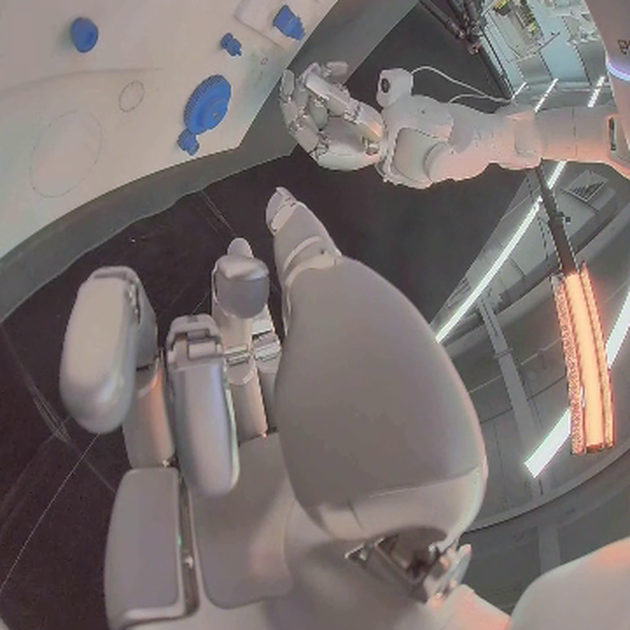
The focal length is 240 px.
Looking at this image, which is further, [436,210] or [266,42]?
[436,210]

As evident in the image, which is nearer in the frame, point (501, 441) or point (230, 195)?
point (230, 195)

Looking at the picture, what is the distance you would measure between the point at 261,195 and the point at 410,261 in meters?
0.724

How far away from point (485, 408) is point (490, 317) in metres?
0.797

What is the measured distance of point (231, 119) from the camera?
0.936 ft

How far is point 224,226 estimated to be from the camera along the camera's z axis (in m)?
1.001

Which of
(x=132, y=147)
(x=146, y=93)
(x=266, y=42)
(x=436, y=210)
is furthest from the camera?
(x=436, y=210)

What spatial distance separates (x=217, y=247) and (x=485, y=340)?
107.42 inches

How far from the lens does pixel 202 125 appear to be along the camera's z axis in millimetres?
207

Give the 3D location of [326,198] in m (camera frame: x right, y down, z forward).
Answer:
(0.050, -0.400, 0.962)

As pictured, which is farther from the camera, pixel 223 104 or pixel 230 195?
pixel 230 195

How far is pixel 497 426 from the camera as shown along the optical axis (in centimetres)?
195.5

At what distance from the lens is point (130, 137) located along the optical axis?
5.88 inches

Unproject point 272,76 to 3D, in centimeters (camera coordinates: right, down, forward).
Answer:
(-6.2, -28.1, 27.2)

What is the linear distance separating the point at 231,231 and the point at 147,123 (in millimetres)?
893

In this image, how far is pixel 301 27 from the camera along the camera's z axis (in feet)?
0.636

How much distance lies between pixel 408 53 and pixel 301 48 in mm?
478

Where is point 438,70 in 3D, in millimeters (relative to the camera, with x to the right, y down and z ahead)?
(369, -559, 482)

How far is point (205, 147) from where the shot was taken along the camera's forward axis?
28.7 cm

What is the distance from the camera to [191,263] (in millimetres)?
843

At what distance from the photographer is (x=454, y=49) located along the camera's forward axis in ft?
1.473

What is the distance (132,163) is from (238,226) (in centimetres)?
93.2

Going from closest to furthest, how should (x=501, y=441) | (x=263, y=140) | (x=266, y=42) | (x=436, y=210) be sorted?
(x=266, y=42)
(x=263, y=140)
(x=436, y=210)
(x=501, y=441)
